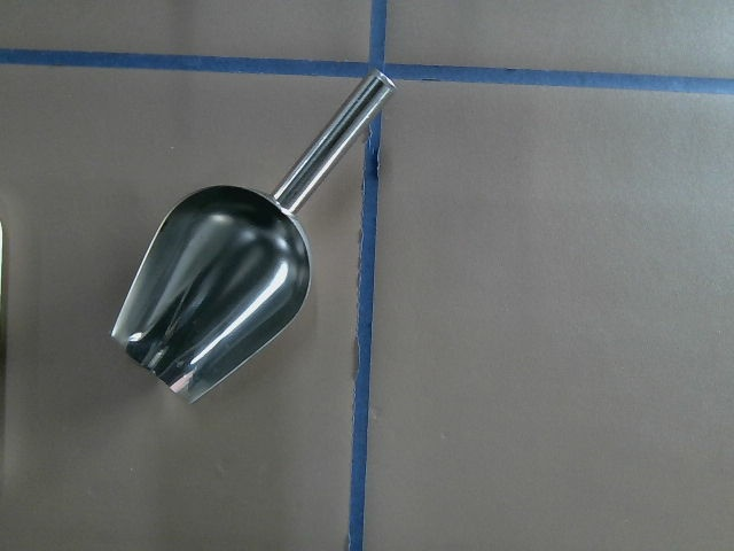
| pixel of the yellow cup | Not in this picture. |
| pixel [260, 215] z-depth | 12.5 inches. |
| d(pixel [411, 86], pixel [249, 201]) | 5.2 inches. |
